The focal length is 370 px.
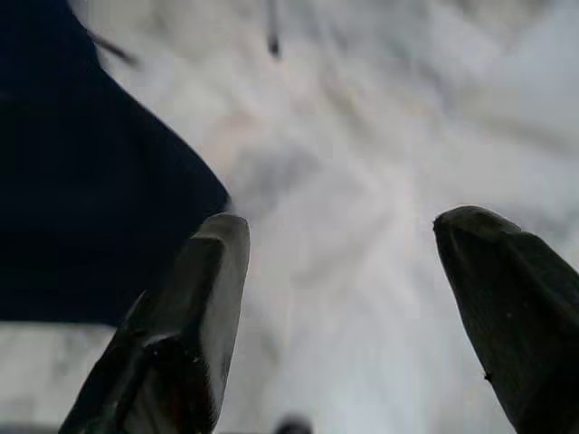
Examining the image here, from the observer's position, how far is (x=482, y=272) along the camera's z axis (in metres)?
0.077

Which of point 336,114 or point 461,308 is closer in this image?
point 461,308

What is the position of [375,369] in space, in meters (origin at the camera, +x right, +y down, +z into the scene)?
(0.158, 0.282, 0.649)

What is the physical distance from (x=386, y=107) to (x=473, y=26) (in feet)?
0.945

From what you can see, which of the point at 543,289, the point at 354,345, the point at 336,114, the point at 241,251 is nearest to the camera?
the point at 543,289

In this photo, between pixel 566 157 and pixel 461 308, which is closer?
pixel 461 308

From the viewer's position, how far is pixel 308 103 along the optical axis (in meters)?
0.794

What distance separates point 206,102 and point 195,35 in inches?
6.78

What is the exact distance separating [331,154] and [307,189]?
93mm

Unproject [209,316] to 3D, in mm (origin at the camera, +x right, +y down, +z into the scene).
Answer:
(-13, 18, 62)

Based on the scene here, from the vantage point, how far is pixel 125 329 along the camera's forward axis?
58 millimetres

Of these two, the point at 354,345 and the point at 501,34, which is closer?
the point at 354,345

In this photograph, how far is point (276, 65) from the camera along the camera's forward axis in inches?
32.02

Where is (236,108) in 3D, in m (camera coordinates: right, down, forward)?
(-0.112, -0.228, 0.796)

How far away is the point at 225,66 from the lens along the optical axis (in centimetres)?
81.6

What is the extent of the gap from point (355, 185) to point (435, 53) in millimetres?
359

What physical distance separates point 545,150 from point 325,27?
0.556 metres

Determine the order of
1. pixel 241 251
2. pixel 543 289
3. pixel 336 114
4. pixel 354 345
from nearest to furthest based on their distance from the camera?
1. pixel 543 289
2. pixel 241 251
3. pixel 354 345
4. pixel 336 114

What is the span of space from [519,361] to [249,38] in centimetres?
88.4

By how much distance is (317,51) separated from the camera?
819 millimetres

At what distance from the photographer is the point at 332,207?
75.2cm

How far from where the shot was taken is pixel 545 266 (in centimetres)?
6.5

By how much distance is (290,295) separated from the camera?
69.1cm
